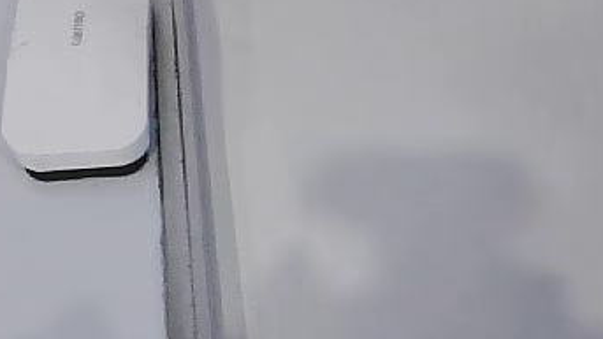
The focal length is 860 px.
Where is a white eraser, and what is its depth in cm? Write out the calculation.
Location: (74, 97)
Opposite edges: (7, 66), (146, 66)
Size in pixels = 146 − 7 = 139 px
Real size ≈ 6.1 cm
Depth = focal length × real size ÷ size in pixels = 860 × 6.1 ÷ 139 = 37.7 cm
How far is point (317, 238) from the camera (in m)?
0.376
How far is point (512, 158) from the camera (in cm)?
40.2
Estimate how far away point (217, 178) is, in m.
0.397
